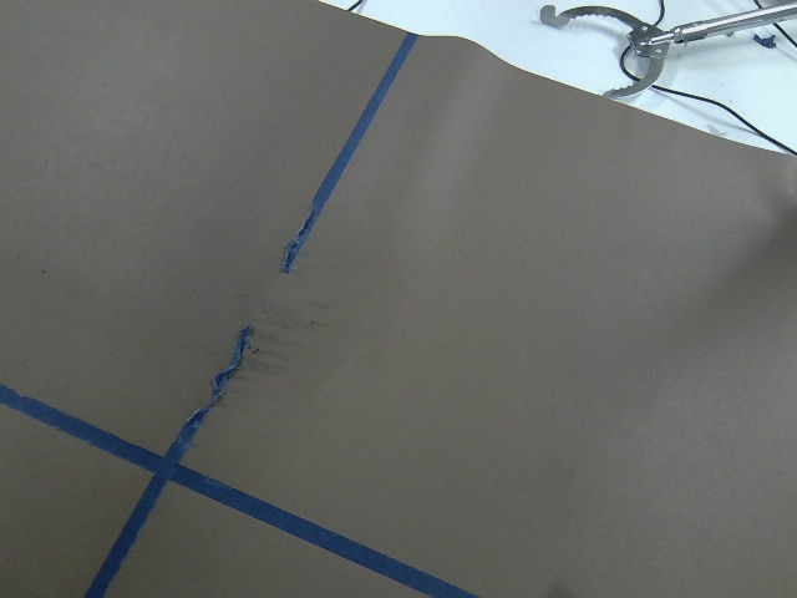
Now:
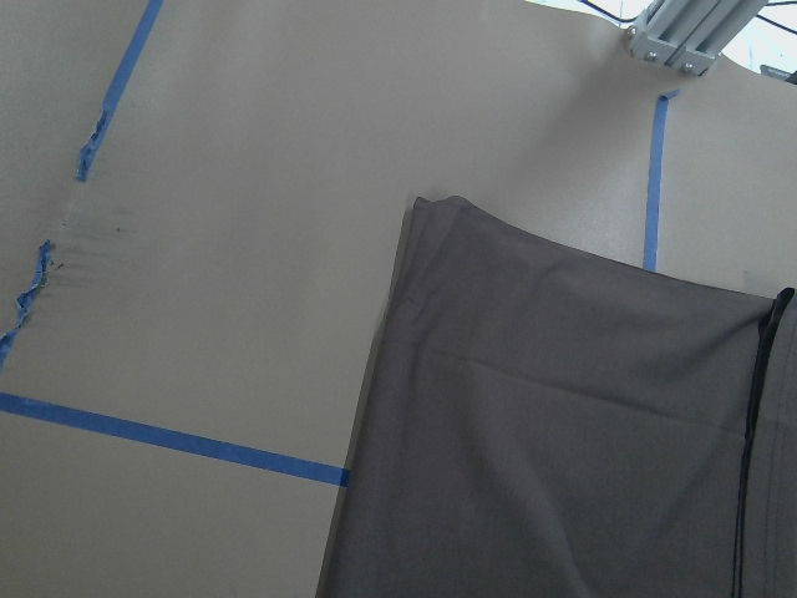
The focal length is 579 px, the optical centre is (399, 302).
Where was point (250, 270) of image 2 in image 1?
[431, 379]
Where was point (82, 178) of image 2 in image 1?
[286, 270]
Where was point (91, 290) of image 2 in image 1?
[281, 378]
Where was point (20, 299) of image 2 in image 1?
[217, 378]
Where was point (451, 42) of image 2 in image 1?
[644, 172]
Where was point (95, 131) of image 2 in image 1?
[302, 228]
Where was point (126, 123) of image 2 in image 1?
[330, 223]
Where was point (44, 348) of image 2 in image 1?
[231, 429]
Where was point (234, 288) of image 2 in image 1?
[414, 394]
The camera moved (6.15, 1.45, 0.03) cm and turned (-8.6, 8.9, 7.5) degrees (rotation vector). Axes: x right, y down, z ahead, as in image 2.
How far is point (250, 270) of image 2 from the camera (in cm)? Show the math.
In image 1: (431, 379)
Lens distortion: small
Corrected for the turn = (431, 379) rotated by (8.6, -8.9, -7.5) degrees = (345, 293)
Parallax in x = 345 − 250 = 95 px
Pixels from centre = 345 − 399 = -54 px
Depth = (focal length × move right − pixels from centre × move ahead) ÷ parallax = (579 × 6.15 − (-54) × 0.03) ÷ 95 = (3560.85 − (-1.62)) ÷ 95 = 3562.47 ÷ 95 = 37.5 cm
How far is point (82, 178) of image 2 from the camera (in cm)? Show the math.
In image 1: (286, 270)
Lens distortion: small
Corrected for the turn = (286, 270) rotated by (8.6, -8.9, -7.5) degrees = (177, 200)
Parallax in x = 177 − 82 = 95 px
Pixels from centre = 177 − 399 = -222 px
Depth = (focal length × move right − pixels from centre × move ahead) ÷ parallax = (579 × 6.15 − (-222) × 0.03) ÷ 95 = (3560.85 − (-6.66)) ÷ 95 = 3567.51 ÷ 95 = 37.6 cm
